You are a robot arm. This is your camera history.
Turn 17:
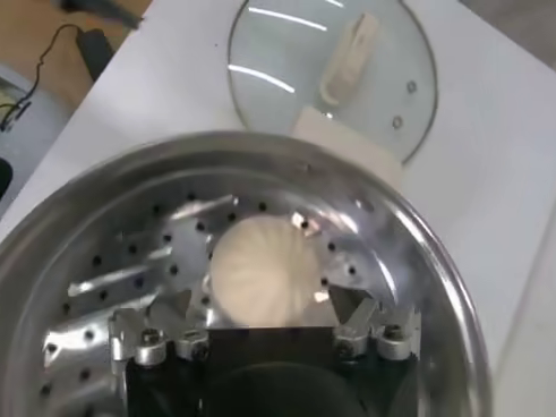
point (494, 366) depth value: 49 centimetres
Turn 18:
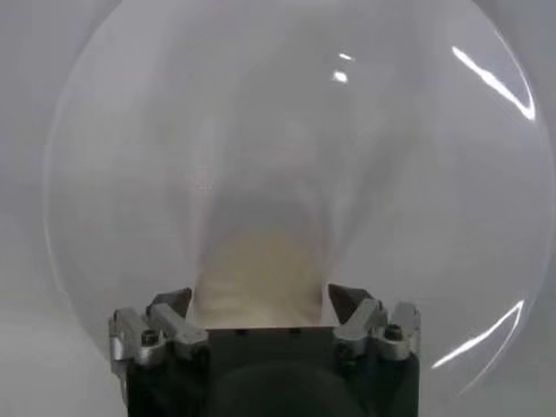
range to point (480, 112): 26 centimetres
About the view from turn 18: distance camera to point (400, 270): 26 centimetres
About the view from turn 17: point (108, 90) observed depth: 40 centimetres
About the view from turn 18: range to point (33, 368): 23 centimetres
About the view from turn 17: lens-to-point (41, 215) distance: 19 centimetres
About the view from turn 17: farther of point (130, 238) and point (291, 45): point (291, 45)
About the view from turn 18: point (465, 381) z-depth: 25 centimetres
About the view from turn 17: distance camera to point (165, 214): 26 centimetres
